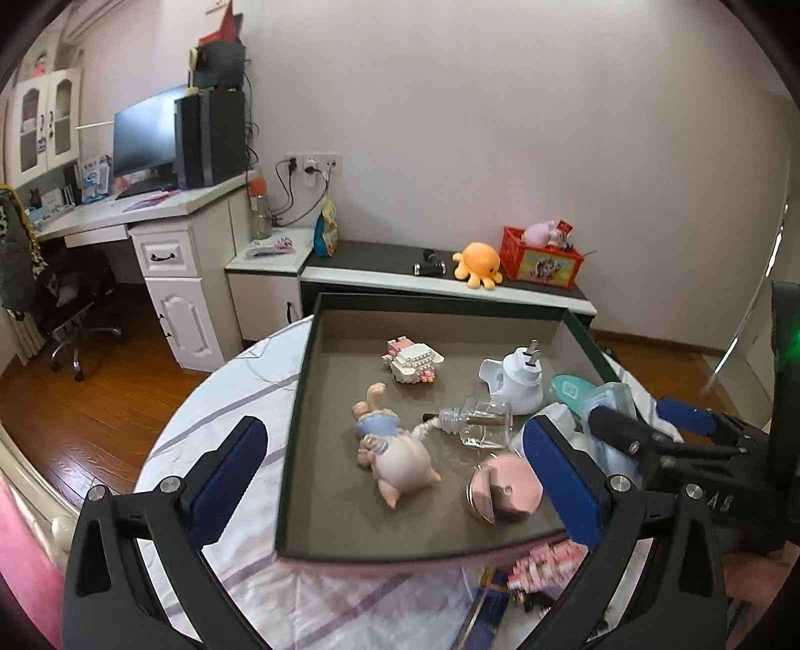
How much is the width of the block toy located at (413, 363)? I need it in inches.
2.0 in.
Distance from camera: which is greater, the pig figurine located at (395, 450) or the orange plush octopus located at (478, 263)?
The orange plush octopus.
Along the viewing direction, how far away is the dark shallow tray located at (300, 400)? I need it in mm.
203 mm.
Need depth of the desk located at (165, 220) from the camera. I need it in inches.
28.9 in.
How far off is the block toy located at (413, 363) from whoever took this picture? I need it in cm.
26.9 cm.
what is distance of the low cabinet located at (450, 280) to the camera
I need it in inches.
43.8 in.
